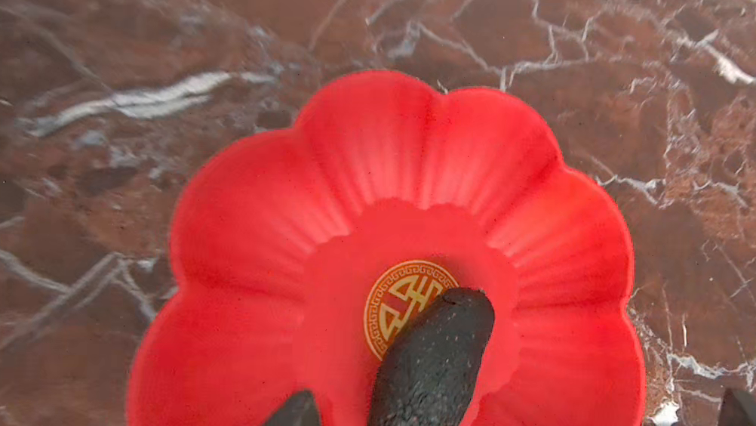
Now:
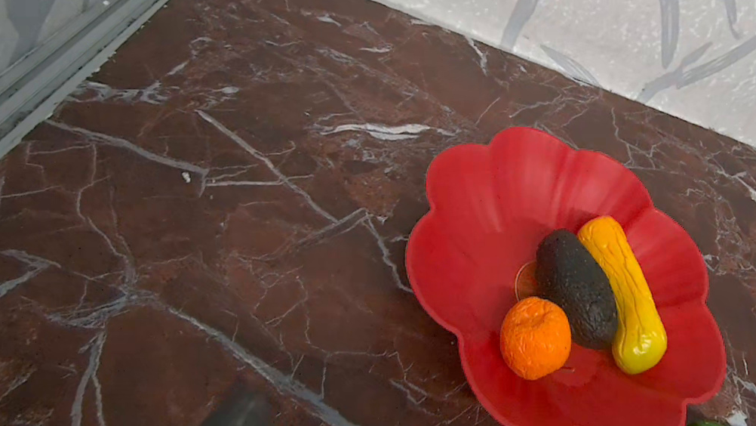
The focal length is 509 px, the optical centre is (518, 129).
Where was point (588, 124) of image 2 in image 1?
[491, 6]
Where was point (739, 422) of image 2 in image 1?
[669, 417]
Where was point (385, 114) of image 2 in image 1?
[150, 68]
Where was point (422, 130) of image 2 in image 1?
[217, 82]
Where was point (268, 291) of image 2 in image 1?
out of view
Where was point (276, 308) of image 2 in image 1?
out of view
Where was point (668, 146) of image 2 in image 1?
[611, 16]
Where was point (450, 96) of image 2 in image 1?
[267, 6]
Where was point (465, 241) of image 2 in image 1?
[281, 273]
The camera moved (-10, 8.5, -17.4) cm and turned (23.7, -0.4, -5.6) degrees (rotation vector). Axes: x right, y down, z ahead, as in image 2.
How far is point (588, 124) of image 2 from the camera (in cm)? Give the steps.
Same point in image 1: (491, 6)
Lens distortion: small, but non-square pixels can throw off triangulation
Depth: about 59.6 cm
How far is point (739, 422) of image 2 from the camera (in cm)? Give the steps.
Same point in image 1: (669, 417)
Lens distortion: small, but non-square pixels can throw off triangulation
Depth: about 40.6 cm
